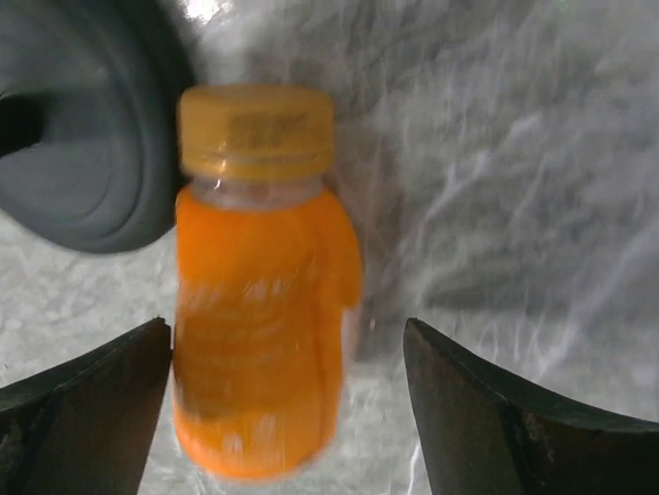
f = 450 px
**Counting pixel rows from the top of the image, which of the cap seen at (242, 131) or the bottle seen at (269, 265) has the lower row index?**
the cap

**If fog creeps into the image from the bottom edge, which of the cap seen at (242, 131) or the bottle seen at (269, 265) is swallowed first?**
the bottle

